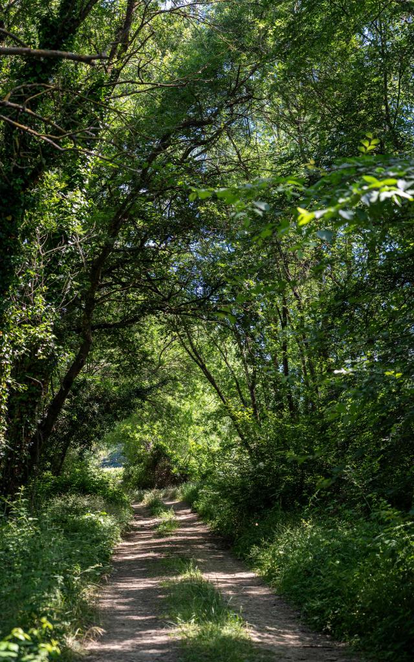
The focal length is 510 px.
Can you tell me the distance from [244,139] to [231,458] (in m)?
8.12

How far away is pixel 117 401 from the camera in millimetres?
16531

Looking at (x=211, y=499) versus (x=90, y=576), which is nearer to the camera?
(x=90, y=576)

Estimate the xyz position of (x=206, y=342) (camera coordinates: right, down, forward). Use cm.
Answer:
(-1, 35, 1543)

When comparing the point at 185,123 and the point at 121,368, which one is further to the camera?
the point at 121,368

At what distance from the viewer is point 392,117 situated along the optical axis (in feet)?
24.8

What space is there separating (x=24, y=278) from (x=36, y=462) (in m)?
4.15

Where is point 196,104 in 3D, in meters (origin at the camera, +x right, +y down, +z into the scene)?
(-0.20, -4.25, 9.49)

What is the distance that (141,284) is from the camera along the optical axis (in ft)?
37.8

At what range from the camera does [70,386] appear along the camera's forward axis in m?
11.6

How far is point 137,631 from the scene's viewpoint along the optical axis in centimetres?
555

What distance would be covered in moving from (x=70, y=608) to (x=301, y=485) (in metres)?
6.91

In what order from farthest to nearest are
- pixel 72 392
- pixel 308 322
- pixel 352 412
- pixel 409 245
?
pixel 72 392 → pixel 308 322 → pixel 409 245 → pixel 352 412

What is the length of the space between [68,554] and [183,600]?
1.75 metres

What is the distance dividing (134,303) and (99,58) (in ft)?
29.7

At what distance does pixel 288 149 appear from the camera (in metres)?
9.34

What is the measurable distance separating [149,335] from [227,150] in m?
7.05

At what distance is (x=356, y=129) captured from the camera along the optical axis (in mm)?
7270

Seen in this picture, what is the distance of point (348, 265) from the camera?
24.4 feet

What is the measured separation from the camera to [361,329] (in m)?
5.50

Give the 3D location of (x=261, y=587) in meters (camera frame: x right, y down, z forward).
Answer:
(0.84, 3.95, 7.78)

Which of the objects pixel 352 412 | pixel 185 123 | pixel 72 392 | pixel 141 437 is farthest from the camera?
pixel 141 437

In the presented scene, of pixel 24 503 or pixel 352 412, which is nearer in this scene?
pixel 352 412
